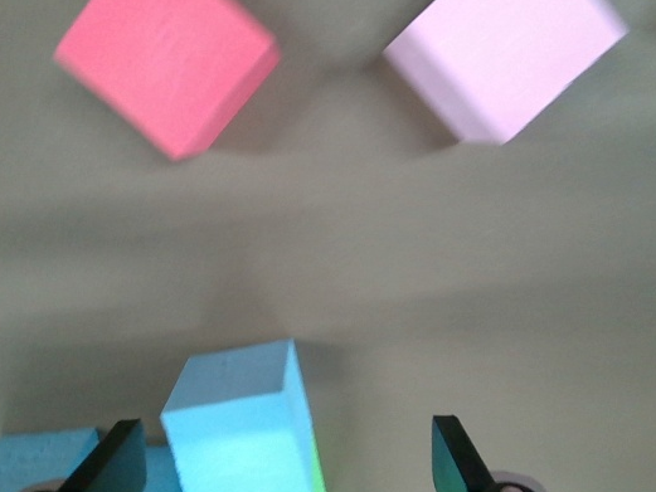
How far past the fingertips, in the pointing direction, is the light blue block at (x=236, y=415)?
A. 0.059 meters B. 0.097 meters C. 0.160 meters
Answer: A
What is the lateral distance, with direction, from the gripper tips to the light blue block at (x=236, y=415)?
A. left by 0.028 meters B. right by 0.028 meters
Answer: A
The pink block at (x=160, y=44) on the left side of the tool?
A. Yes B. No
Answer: A
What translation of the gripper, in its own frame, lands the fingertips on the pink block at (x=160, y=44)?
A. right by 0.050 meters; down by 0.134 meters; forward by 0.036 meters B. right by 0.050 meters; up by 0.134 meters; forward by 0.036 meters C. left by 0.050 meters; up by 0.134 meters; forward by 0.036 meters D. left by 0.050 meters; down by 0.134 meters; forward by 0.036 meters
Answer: C
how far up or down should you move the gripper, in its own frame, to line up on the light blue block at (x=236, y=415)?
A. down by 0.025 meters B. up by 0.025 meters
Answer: A
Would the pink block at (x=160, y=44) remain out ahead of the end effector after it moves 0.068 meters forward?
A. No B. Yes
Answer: A
